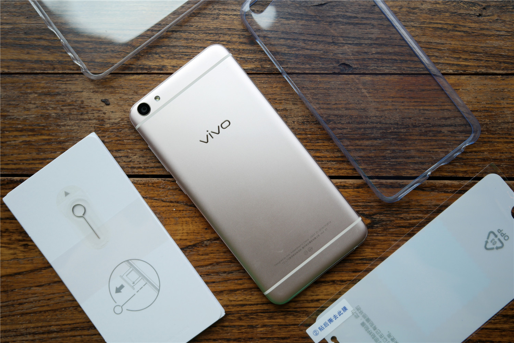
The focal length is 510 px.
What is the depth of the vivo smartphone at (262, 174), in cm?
30.2
